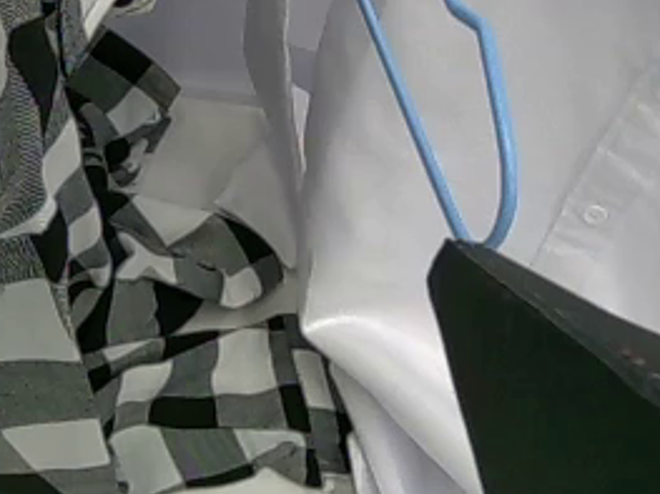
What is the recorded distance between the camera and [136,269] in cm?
54.3

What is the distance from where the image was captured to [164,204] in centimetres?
59.8

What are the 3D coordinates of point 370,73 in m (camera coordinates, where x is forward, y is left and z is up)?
(0.485, -0.019, 0.085)

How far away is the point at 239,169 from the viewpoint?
68.0 cm

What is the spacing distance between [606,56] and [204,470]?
0.958 ft

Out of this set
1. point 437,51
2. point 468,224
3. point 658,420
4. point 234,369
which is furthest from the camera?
point 234,369

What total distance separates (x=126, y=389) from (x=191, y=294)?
0.074 meters

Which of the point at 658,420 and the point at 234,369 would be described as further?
the point at 234,369

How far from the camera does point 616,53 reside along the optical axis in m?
0.446

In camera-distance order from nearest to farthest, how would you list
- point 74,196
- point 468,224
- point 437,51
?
1. point 74,196
2. point 437,51
3. point 468,224

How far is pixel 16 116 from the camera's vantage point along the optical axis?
0.237 metres

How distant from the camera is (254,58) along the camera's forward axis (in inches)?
23.66

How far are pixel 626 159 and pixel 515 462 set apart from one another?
0.371 metres

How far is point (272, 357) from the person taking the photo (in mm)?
593

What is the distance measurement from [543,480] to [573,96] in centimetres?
37.3

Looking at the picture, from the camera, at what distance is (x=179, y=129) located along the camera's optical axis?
2.347 ft

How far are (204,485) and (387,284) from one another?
0.145 meters

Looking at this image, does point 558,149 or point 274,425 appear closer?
point 558,149

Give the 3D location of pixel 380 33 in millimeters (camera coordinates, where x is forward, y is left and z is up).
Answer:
(460, -23, 100)

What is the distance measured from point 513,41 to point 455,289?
1.093 ft

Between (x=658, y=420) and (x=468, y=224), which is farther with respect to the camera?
(x=468, y=224)

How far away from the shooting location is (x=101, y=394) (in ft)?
1.619

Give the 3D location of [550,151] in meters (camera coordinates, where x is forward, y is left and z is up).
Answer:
(0.491, -0.104, 0.047)
